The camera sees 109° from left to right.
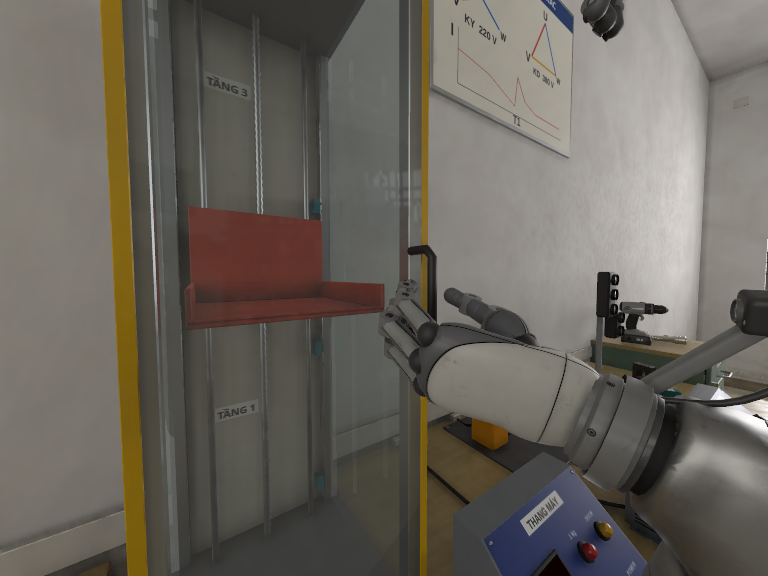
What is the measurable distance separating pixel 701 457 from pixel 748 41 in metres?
4.795

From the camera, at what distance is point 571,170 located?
1386mm

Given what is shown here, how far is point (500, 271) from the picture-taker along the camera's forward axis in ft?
3.566

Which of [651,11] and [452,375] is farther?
[651,11]

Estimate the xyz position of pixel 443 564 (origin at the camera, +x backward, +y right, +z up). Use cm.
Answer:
(-46.8, 10.1, -46.9)

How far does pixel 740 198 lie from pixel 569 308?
3.506 metres

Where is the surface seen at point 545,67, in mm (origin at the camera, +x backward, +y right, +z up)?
(-1191, 697, 951)

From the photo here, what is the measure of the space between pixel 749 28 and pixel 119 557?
16.694 feet

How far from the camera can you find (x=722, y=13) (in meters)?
2.334

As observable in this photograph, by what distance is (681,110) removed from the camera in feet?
8.317

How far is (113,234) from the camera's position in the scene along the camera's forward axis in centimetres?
17.5

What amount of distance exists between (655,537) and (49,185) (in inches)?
47.24

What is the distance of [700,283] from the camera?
3275mm

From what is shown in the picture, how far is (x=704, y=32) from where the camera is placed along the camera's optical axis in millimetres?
2517

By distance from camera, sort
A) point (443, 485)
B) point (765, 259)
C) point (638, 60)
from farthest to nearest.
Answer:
1. point (765, 259)
2. point (638, 60)
3. point (443, 485)

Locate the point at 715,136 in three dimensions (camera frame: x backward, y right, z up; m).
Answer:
(-3.149, 3.780, 1.727)

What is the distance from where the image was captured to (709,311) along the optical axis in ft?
10.574

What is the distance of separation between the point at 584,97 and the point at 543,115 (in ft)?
1.603

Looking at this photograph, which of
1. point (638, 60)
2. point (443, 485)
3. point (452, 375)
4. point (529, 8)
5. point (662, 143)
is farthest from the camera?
point (662, 143)

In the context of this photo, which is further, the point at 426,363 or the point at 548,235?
the point at 548,235

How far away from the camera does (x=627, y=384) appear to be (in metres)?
0.152

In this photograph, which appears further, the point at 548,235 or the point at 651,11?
the point at 651,11

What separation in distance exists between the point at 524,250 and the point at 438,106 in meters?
0.667
